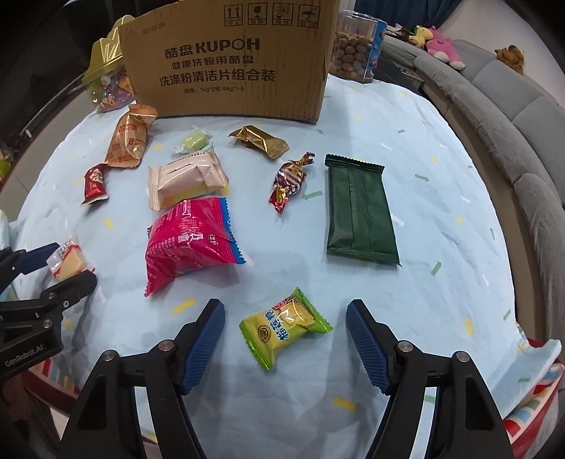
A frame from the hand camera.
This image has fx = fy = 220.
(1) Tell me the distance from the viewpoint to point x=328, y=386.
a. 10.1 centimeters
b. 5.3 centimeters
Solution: a
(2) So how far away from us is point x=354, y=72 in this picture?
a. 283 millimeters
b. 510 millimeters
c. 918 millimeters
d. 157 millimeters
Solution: a
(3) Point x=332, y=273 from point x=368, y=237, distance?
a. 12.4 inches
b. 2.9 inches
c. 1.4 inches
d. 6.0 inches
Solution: c
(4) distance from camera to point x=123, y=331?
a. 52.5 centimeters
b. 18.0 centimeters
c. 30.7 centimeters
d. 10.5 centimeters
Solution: d
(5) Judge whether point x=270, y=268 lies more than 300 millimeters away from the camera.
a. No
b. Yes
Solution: a
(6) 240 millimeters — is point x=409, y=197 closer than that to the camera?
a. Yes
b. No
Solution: a
